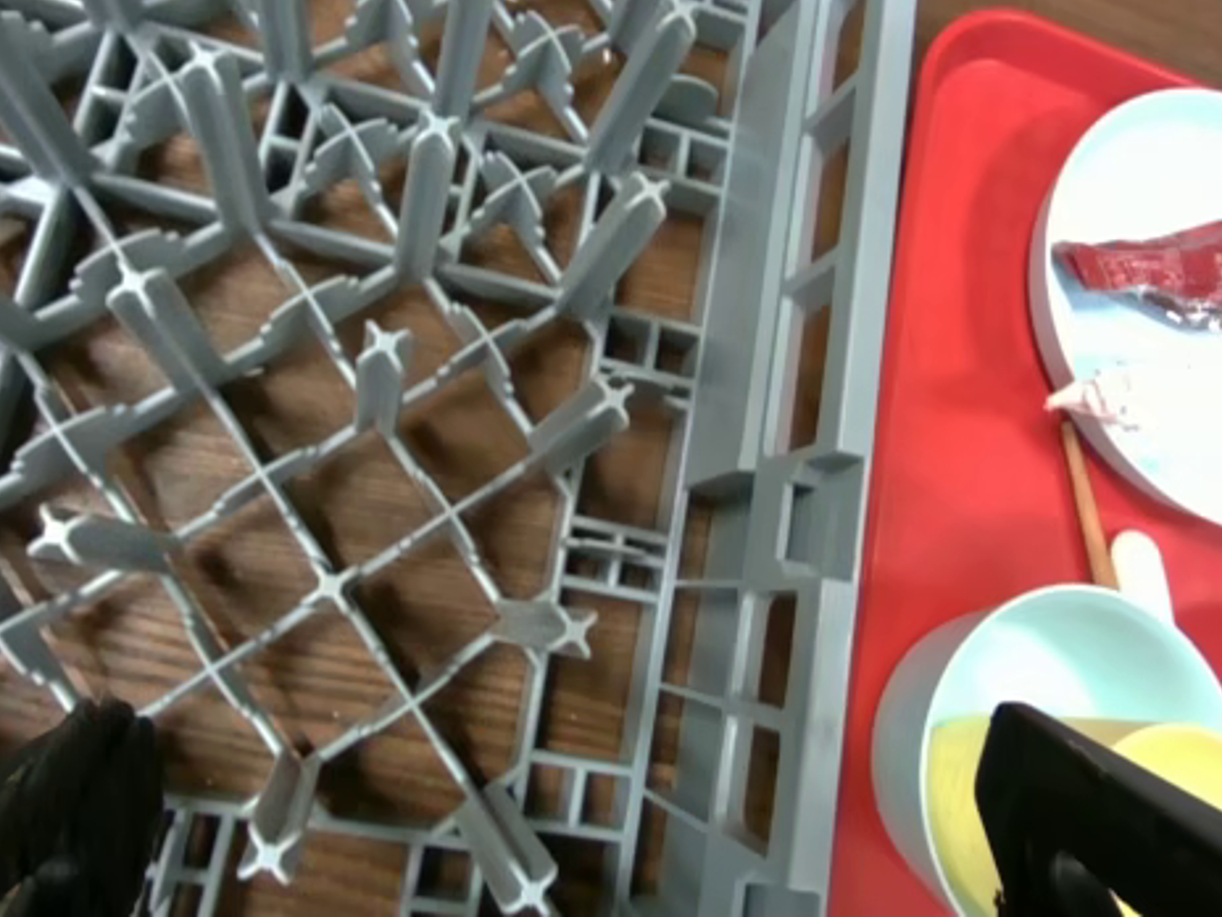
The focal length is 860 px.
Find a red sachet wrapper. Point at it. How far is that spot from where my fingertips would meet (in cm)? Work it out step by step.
Where the fingertips would meet: at (562, 748), depth ≈ 9.5 cm
Red sachet wrapper: at (1215, 272), depth ≈ 34.0 cm
Ahead = object depth - fingertip depth = 34.0 - 9.5 = 24.5 cm
Right of the fingertips ≈ 26.0 cm
Down from the fingertips ≈ -10.3 cm
Straight-line distance = √(ahead² + right² + down²) = √(24.5² + 26.0² + (-10.3)²) = 37.2 cm
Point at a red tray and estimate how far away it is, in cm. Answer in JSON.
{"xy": [975, 538], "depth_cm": 31.4}
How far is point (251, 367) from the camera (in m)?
0.261
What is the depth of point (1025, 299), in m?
0.337
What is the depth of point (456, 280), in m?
0.270
